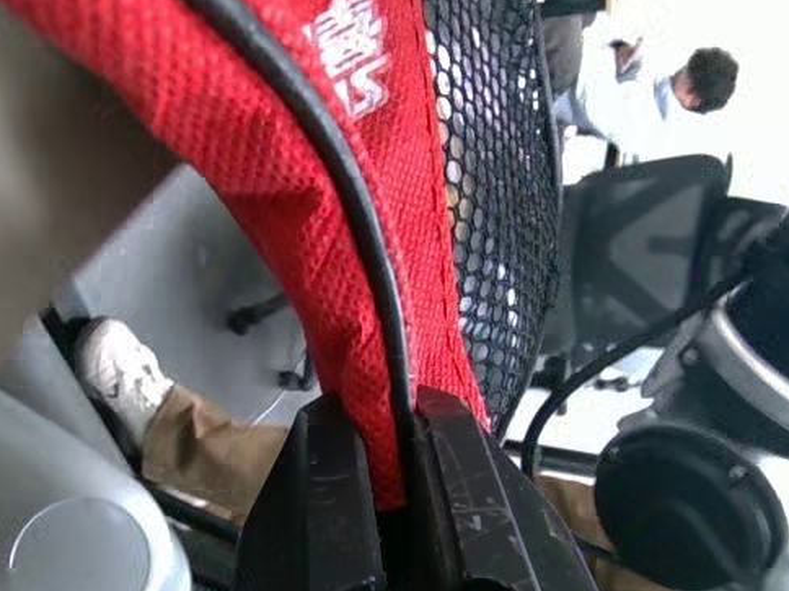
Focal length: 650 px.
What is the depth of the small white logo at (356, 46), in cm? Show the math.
Actual size: about 2.0 cm
Edges: (331, 0), (384, 99)
Size in the image = sqrt((384 - 331)^2 + (99 - 0)^2) = 112 px
Distance from the camera = focal length * actual size / size in the image = 650 * 2.0 / 112 = 11.6 cm
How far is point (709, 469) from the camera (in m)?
0.221
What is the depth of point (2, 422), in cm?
30.3
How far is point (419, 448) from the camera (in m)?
0.074
